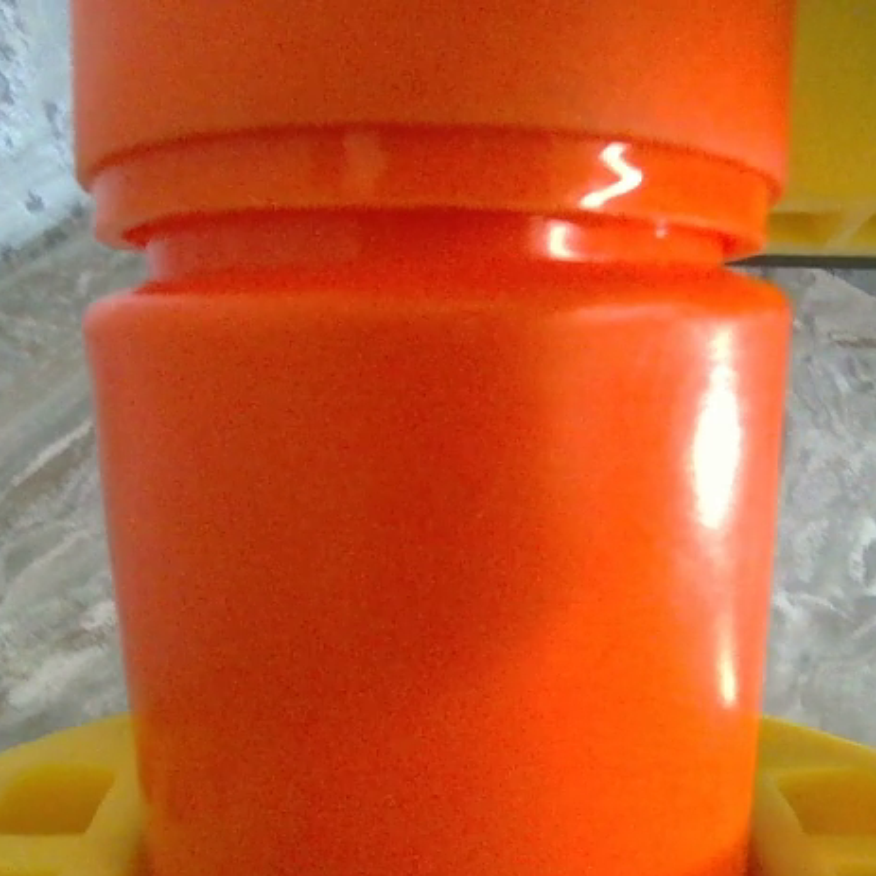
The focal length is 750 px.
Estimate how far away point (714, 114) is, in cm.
4.8
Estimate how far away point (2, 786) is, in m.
0.07
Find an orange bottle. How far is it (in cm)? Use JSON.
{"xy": [439, 373], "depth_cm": 4.4}
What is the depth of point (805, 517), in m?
0.42
